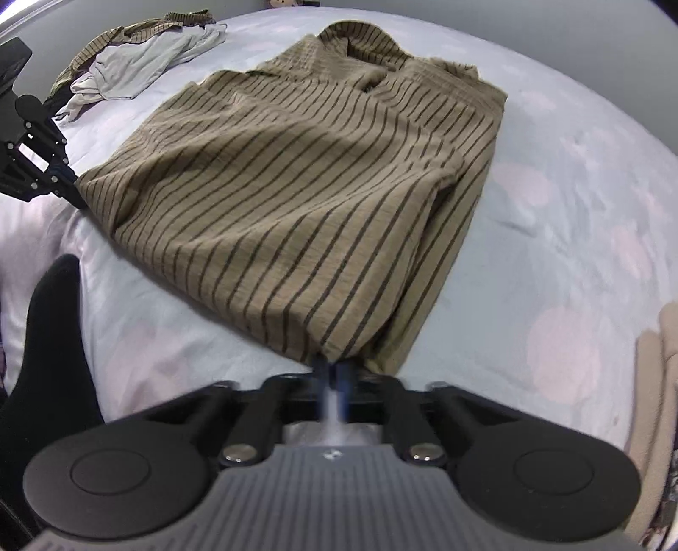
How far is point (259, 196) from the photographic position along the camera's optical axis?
0.192 m

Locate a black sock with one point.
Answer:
(47, 352)

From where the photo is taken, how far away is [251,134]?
202 millimetres

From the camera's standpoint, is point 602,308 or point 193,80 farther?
point 193,80

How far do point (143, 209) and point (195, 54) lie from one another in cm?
49.8

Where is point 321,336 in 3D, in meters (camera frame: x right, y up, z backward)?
(-0.005, -0.022, -0.131)

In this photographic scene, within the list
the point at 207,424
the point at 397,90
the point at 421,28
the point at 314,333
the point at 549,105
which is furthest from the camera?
the point at 421,28

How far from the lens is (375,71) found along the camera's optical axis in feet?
1.072

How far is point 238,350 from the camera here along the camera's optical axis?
0.558 ft

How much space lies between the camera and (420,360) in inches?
6.31

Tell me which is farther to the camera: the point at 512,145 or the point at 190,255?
the point at 512,145

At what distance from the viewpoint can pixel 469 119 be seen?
264 millimetres

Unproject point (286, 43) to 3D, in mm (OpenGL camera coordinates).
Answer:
(-92, 474, -481)

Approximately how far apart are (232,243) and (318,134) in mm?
111

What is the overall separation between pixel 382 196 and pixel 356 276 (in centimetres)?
5.9

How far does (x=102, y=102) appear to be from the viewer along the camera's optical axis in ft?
1.284

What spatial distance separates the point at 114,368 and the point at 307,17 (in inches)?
36.76

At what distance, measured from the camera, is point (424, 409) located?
0.079m
